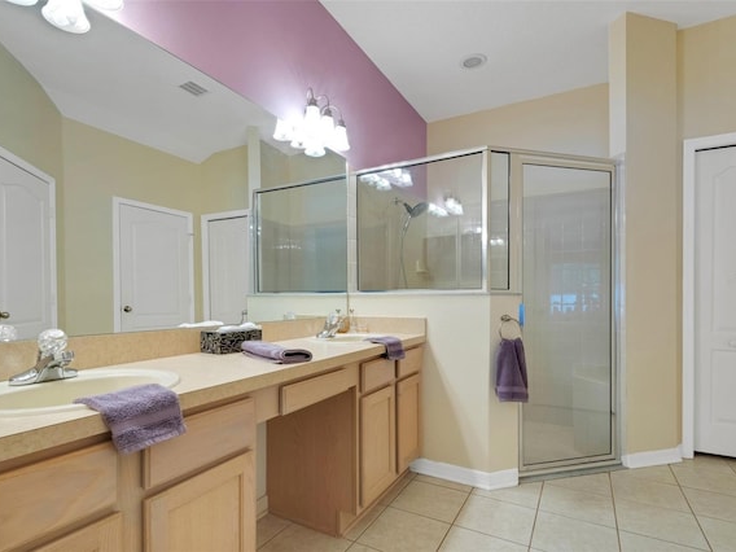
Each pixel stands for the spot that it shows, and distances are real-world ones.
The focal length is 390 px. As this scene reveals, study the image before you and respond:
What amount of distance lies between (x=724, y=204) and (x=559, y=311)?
122 cm

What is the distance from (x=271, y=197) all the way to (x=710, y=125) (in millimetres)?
2817

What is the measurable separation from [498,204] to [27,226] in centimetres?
207

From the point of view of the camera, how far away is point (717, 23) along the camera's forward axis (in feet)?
8.32

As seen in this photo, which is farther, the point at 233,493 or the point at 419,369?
the point at 419,369

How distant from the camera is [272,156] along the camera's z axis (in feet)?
6.93

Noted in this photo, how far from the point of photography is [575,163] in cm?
244

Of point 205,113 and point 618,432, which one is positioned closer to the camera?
point 205,113

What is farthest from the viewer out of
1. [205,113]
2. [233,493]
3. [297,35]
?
[297,35]

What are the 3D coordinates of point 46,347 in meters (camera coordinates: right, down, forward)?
(-0.88, 0.20, 1.07)

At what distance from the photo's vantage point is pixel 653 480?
7.31ft

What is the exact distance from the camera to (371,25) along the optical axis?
2674mm

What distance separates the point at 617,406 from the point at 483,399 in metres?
1.01

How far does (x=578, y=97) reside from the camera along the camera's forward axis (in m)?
3.45

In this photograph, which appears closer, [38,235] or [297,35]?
[38,235]

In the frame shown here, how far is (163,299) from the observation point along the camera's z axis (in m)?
1.50

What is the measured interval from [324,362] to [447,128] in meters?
3.26

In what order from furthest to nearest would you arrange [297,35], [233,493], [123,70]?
[297,35], [123,70], [233,493]

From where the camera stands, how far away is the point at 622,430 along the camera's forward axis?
2447 millimetres

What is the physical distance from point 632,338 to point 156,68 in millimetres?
2915

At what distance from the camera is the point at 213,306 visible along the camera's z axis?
1698 millimetres

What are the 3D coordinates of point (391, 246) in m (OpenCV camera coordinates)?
(0.18, -0.22, 2.89)

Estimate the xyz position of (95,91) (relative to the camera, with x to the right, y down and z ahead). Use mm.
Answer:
(-921, -623, 1317)
